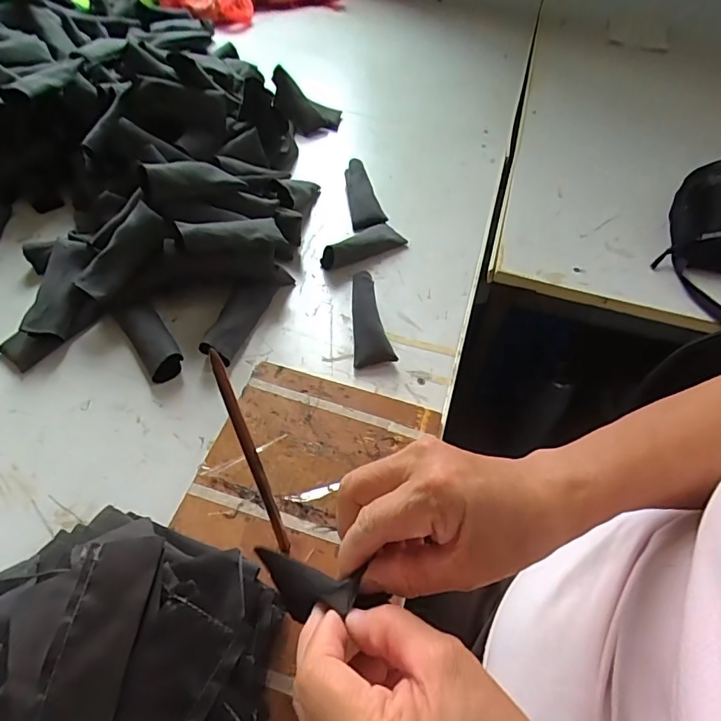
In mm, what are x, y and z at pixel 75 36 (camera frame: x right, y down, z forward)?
(-385, -437, 667)

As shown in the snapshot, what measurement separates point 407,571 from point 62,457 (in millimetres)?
331

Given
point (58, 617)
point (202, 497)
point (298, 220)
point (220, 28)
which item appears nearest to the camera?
point (58, 617)

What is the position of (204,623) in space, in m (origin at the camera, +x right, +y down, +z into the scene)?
(-0.093, 0.157, 0.294)

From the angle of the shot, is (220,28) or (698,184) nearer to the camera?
(698,184)

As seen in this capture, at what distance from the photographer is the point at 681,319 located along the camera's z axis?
547 mm

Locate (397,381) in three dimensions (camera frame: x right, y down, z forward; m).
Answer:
(0.036, 0.020, 0.477)

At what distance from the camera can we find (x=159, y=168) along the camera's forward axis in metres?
0.46

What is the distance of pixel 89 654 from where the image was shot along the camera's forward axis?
0.28 metres

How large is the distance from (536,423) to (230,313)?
663 mm

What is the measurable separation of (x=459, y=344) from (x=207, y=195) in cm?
29.9

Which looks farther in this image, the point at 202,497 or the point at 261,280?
the point at 261,280

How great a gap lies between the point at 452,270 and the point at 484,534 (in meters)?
0.40

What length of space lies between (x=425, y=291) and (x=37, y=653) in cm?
44.4

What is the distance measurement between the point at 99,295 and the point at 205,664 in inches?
13.40

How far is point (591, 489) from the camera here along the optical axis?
24.4cm

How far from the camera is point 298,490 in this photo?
394 millimetres

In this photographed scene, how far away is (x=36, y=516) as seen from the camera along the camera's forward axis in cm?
38.2

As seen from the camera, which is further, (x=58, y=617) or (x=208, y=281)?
(x=208, y=281)

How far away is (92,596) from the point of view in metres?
0.31

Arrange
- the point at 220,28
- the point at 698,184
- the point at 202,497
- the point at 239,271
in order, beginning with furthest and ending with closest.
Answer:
the point at 220,28
the point at 698,184
the point at 239,271
the point at 202,497

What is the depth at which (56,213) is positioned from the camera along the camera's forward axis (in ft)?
1.95

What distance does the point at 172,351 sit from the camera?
452 mm
